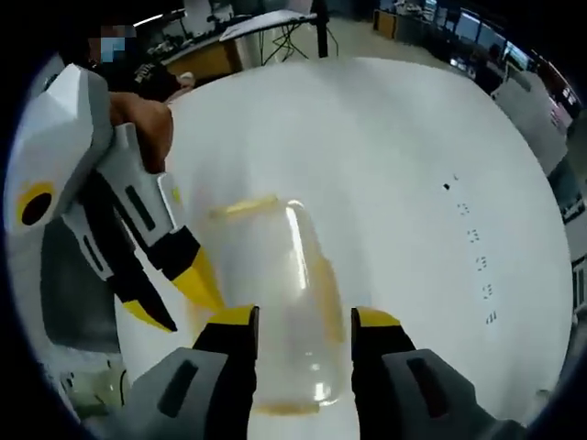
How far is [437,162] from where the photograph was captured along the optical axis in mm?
246

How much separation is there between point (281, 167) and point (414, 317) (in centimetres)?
25.7

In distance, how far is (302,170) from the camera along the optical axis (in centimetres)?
25.6

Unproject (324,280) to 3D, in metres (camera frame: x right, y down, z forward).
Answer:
(0.025, 0.061, 0.203)

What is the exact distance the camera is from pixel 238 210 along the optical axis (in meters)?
0.24

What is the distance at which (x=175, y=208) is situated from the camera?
8.6cm

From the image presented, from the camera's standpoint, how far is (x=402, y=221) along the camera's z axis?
21.6cm

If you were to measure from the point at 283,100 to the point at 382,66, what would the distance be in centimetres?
35.3

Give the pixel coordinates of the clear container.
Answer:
[275,302]

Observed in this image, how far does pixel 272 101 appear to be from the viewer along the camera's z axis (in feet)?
1.10

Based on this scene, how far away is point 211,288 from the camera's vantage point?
0.10m

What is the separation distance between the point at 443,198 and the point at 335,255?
0.592ft

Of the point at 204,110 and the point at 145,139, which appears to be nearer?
the point at 145,139

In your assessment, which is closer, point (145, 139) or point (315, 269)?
point (145, 139)

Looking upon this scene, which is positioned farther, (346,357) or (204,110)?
(204,110)

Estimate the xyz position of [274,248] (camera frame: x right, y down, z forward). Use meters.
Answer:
(-0.030, 0.029, 0.220)

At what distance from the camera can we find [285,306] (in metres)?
0.20

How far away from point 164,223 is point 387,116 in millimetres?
366
